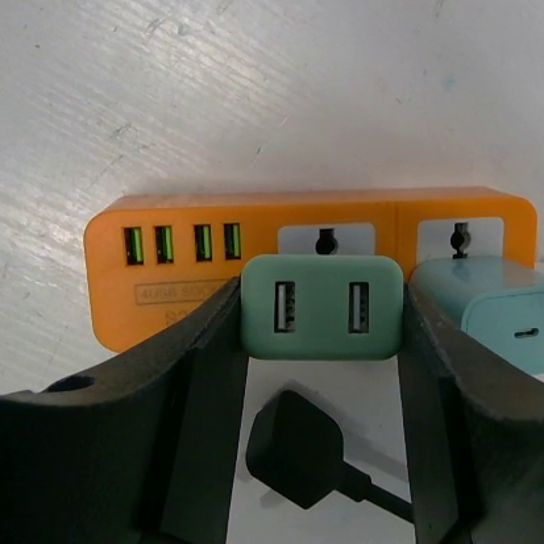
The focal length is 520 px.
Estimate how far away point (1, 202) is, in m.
0.182
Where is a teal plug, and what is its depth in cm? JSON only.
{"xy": [527, 314], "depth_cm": 14.8}
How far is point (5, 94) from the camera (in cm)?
17.7
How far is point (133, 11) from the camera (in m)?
0.181
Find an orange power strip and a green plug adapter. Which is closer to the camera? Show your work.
Orange power strip: at (158, 250), depth ≈ 16.8 cm
Green plug adapter: at (311, 307), depth ≈ 12.6 cm
Depths: 12.6 < 16.8
Closer: green plug adapter
